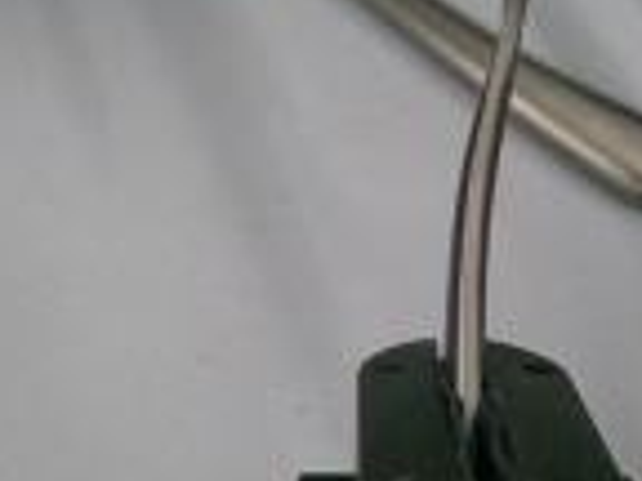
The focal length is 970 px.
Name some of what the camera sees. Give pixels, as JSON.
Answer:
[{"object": "fork", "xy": [488, 104]}]

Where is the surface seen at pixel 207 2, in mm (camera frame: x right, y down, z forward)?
(-26, -54, 231)

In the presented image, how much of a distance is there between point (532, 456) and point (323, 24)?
0.523 feet

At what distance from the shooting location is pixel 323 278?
18.8cm

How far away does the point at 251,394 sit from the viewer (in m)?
0.178

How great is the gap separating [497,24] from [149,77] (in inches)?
3.04

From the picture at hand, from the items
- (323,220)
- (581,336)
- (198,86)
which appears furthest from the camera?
(198,86)

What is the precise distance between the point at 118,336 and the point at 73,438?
22mm

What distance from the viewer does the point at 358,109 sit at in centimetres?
20.8

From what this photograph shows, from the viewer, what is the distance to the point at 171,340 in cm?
18.6

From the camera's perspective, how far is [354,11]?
0.731 feet

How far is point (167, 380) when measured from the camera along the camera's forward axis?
182 mm

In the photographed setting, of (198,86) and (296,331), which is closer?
(296,331)

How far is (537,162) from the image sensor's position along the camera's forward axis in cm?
19.5

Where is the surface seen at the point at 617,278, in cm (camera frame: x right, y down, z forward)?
(5.5, 0.7, 17.9)

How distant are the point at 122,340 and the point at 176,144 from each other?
0.152 feet

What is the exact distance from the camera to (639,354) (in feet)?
0.560

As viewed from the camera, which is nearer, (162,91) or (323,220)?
(323,220)
